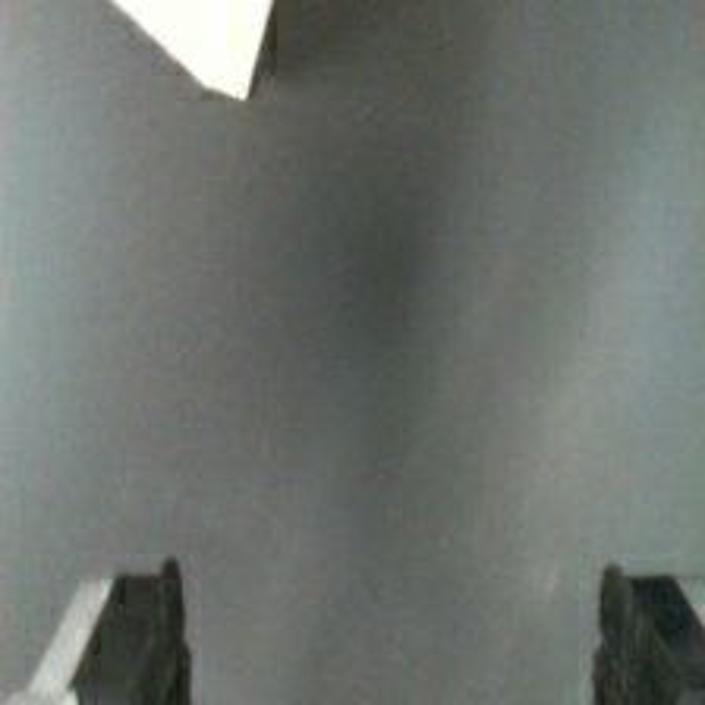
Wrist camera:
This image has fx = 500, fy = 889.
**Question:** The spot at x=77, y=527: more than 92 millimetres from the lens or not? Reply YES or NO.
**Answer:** YES

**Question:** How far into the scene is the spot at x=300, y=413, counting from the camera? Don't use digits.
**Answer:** one hundred thirty-three millimetres

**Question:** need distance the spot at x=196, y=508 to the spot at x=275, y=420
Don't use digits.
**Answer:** twenty-five millimetres

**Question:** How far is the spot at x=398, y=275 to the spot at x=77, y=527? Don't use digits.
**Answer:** ninety-two millimetres

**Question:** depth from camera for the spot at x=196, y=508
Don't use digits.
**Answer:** one hundred thirty-three millimetres

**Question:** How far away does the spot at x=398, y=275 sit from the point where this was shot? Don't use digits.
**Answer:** one hundred thirty millimetres

